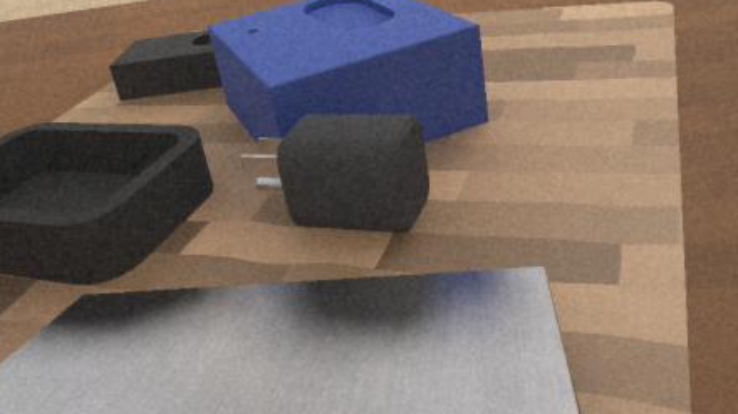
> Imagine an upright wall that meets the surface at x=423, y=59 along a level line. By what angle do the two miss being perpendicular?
90°
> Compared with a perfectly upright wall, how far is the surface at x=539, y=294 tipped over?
76°
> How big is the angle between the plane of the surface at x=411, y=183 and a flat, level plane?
90°
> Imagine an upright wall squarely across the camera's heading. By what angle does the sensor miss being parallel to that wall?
30°
